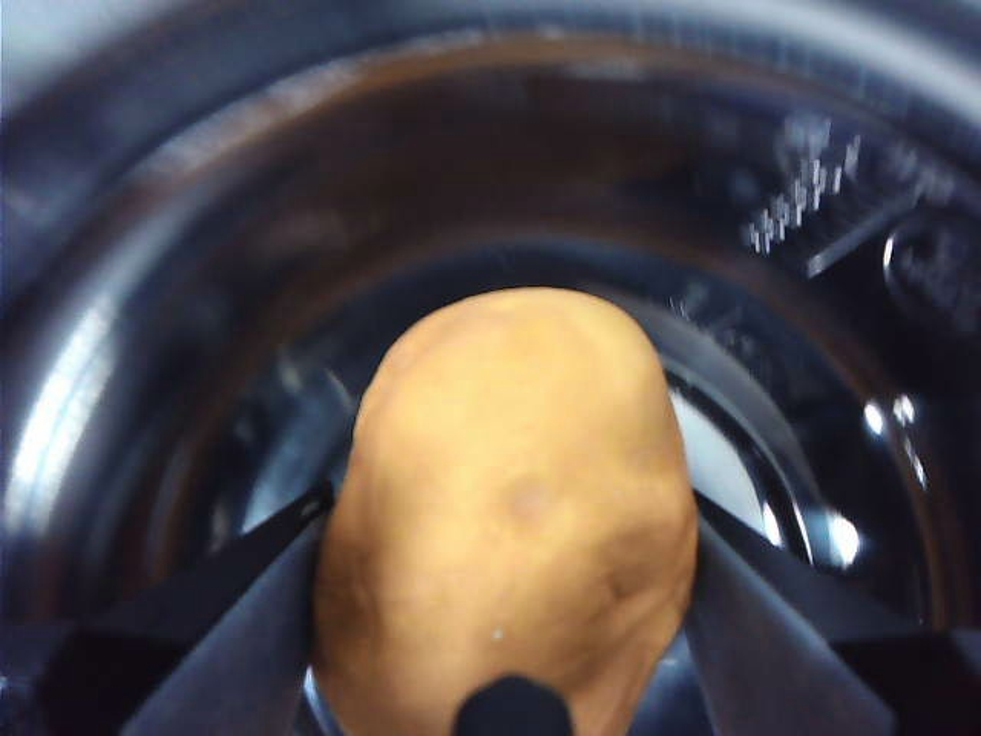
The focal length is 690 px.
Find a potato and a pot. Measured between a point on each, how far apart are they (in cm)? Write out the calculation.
Potato: at (512, 446), depth ≈ 8.8 cm
Pot: at (170, 321), depth ≈ 15.2 cm
Difference across the image ≈ 7.6 cm
Depth difference = 15.2 − 8.8 = 6.4 cm
Total distance = √(difference across the image² + depth difference²) = √(7.6² + 6.4²) = 9.9 cm
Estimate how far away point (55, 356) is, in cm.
13.7
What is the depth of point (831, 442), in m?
0.17
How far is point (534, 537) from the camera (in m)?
0.09
